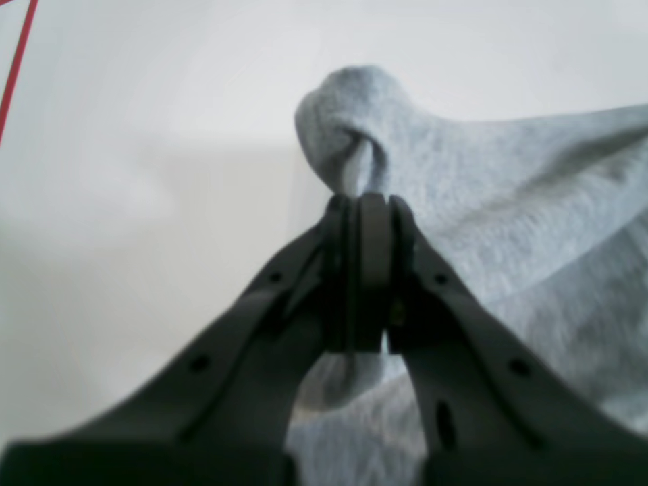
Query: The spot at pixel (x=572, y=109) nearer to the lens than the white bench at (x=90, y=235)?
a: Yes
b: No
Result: a
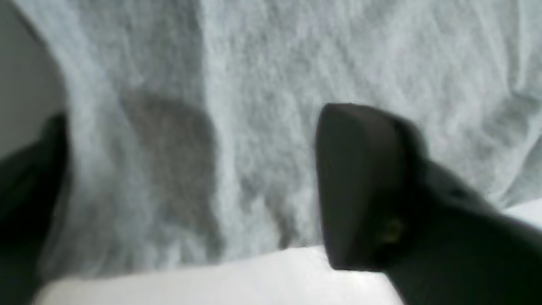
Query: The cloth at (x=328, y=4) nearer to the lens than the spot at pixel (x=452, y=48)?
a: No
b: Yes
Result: b
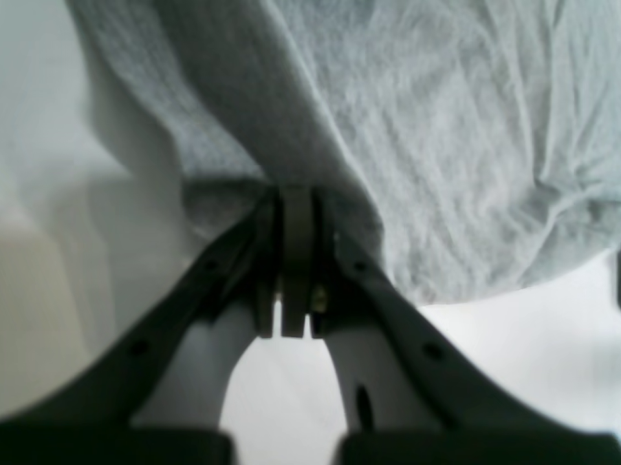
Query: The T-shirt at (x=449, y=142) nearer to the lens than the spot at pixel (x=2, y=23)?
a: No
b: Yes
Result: a
